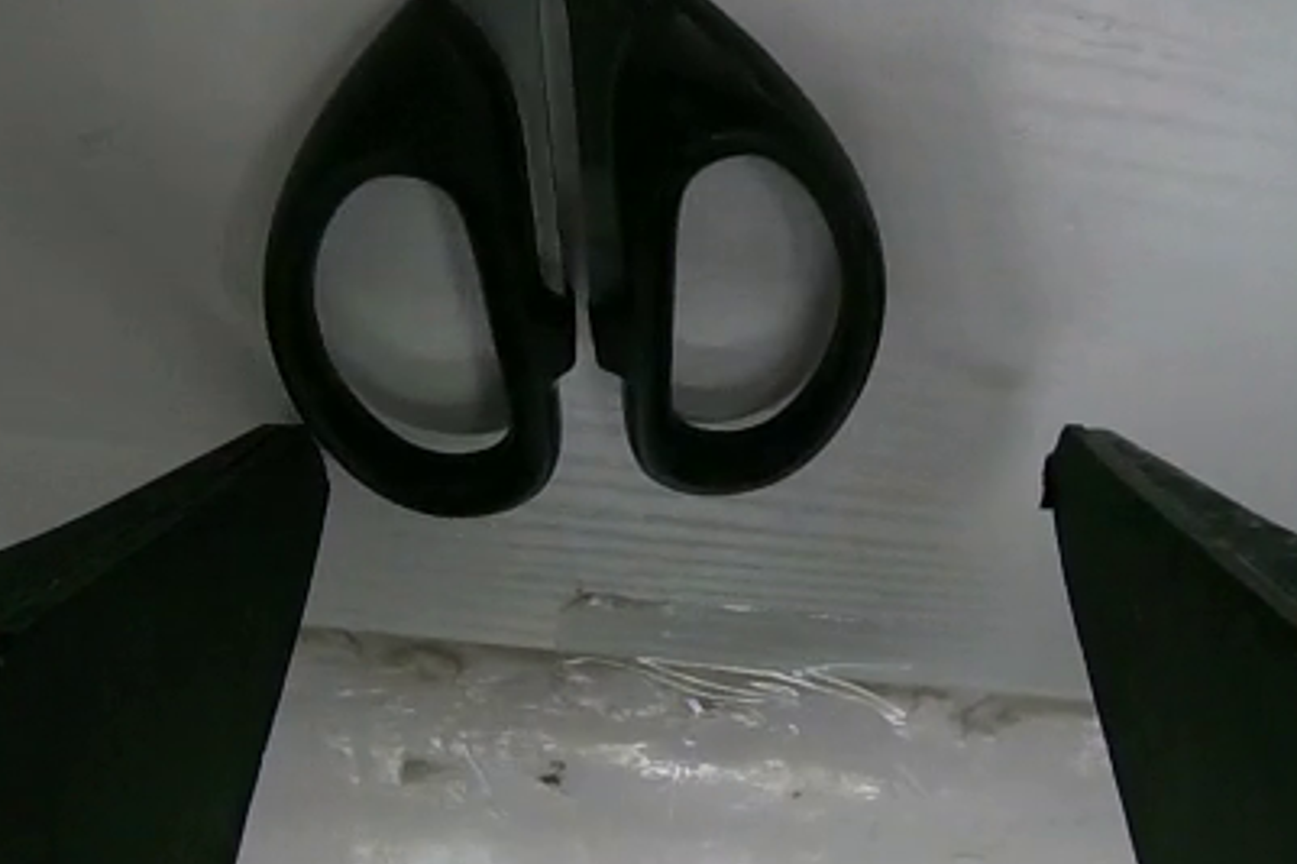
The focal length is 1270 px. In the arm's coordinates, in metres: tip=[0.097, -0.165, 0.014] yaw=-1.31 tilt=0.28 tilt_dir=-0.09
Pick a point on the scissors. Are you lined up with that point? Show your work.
Scissors: at (671, 85)
Going straight down, the gripper lands at: (683, 446)
Gap right in the image ≈ 0.000 m
Gap up in the image ≈ 0.048 m
Image right, in the arm's axes = (cos(yaw), sin(yaw)) = (cos(-1.31), sin(-1.31)) = (0.258, -0.966)
Image up, in the arm's axes = (-sin(yaw), cos(yaw)) = (0.966, 0.258)
Move = gap right * image right + gap up * image up = 0.000 * (0.258, -0.966) + 0.048 * (0.966, 0.258) = (0.046, 0.012) m
Goal = tip + move = (0.097, -0.165) + (0.046, 0.012) = (0.143, -0.153) m
Length of the move = sqrt(0.046^2 + 0.012^2) = 0.048 m
Lined up (within 0.02 m)? 0.048 >= 0.02, so no
